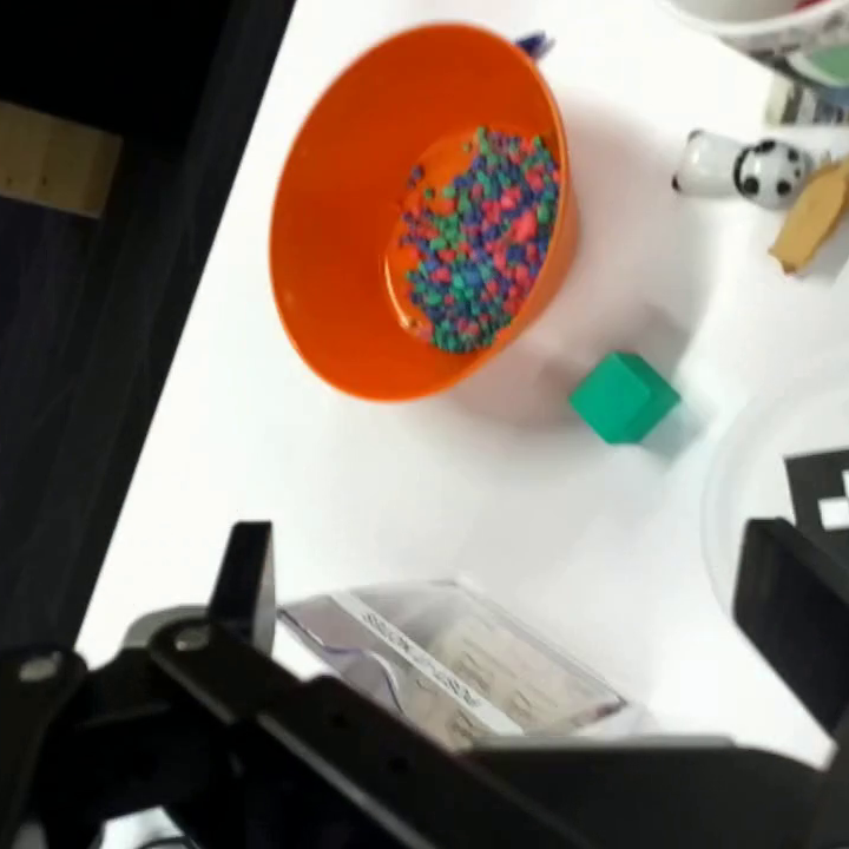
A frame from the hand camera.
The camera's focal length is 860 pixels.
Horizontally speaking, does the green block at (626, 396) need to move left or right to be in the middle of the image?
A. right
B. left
B. left
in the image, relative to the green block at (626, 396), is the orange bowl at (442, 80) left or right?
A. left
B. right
A. left
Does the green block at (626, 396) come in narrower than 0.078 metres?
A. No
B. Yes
B. Yes
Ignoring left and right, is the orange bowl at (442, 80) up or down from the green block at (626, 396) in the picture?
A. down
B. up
B. up
